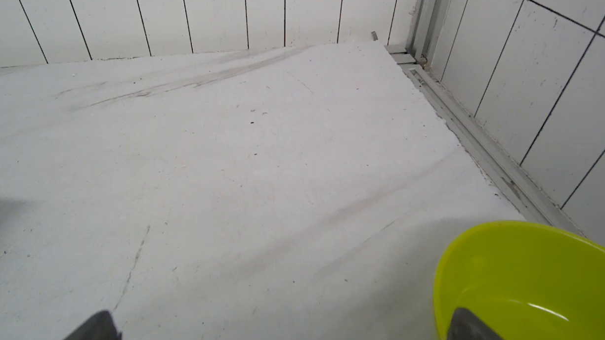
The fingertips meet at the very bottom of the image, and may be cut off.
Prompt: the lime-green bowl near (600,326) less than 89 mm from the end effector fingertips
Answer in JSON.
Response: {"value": false}

